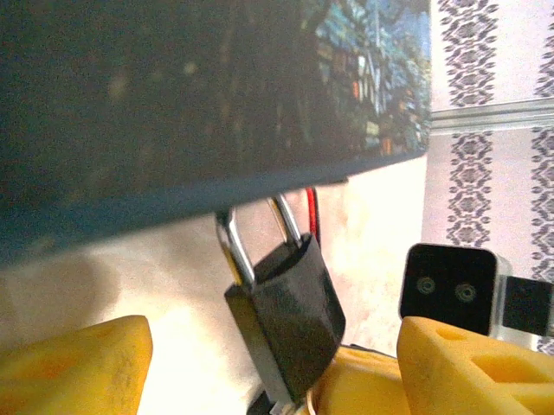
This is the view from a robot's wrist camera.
The range from the camera to the padlock at (290, 321) is 2.9 inches.
The vector from the surface at (403, 250) to the padlock at (290, 321) has a length of 17.5 inches.
The photo places the surface at (262, 309) at a depth of 2.7 inches.
From the surface at (262, 309) to the surface at (119, 257) it is 2.3 inches.
The surface at (403, 250) lies at roughly 18.8 inches from the camera.
The distance separating the surface at (470, 185) and the surface at (442, 360) is roughly 27.2 inches.
From the lens, the surface at (59, 344) is about 2.9 inches away.
